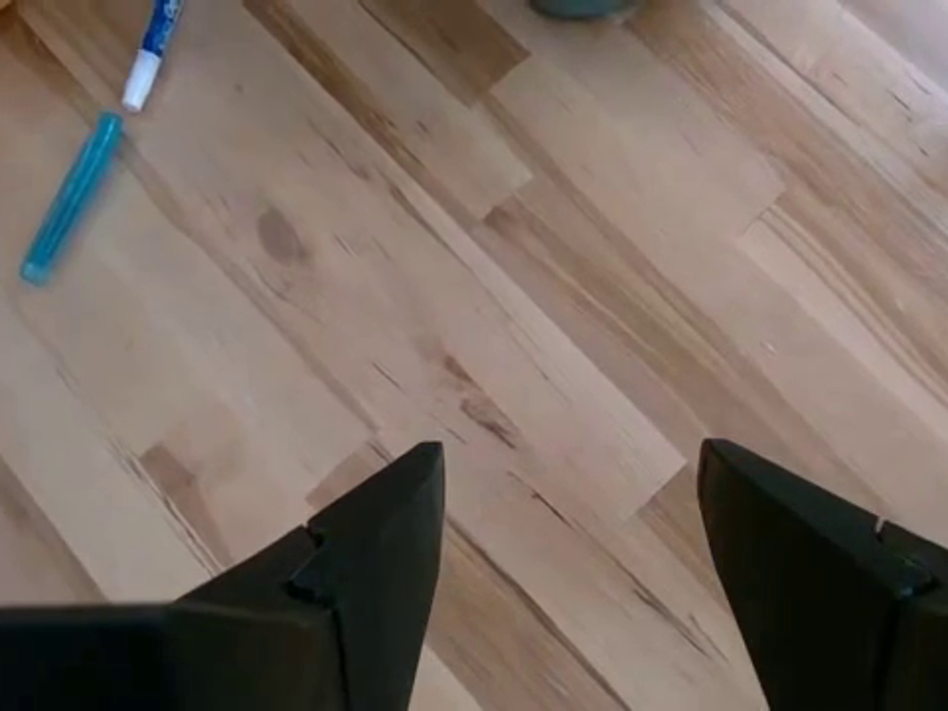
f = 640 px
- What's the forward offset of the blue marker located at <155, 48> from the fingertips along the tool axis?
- 25.4 cm.
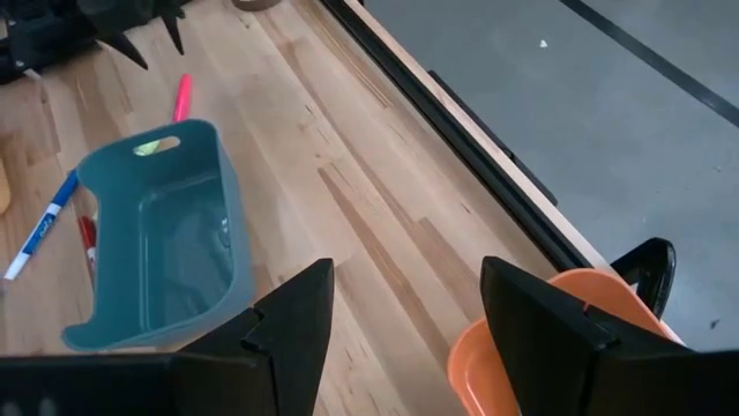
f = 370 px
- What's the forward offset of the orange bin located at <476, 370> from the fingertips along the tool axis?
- 15.5 cm.
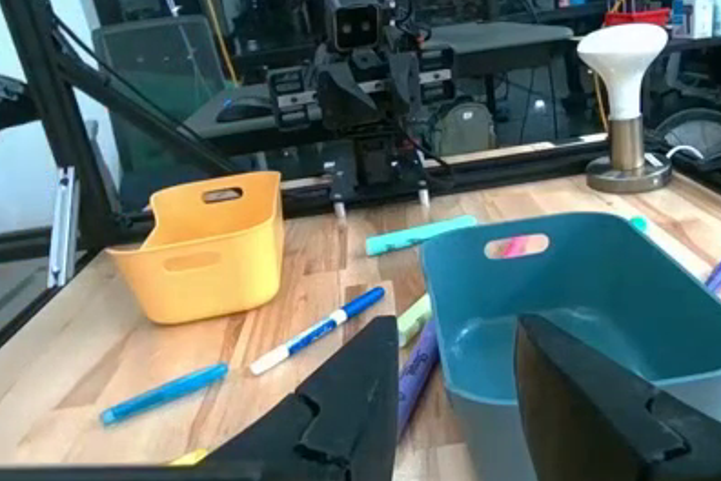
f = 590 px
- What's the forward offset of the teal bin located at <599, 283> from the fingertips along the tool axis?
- 28.8 cm.
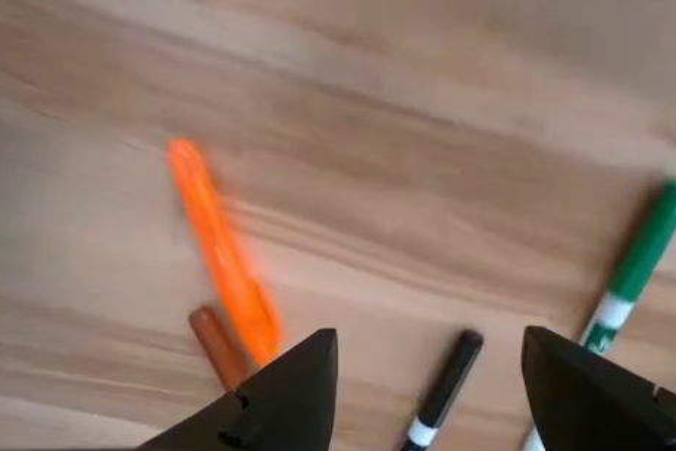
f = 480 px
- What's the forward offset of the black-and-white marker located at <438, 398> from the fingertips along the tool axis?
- 7.4 cm.
